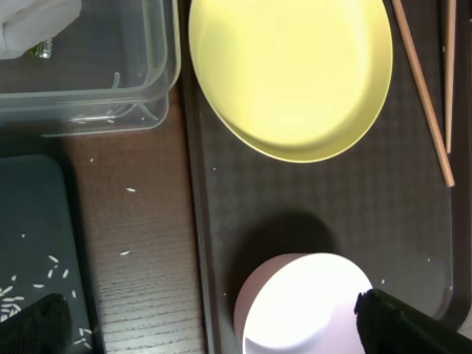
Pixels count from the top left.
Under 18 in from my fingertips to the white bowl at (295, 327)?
yes
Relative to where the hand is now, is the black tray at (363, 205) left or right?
right
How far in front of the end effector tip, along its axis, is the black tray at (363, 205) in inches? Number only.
8.4
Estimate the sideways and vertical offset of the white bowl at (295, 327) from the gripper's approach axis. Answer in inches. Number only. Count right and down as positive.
2.9, 6.6
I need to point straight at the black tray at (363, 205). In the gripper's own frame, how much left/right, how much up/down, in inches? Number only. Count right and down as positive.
5.7, 3.3
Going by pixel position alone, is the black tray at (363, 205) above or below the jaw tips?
above
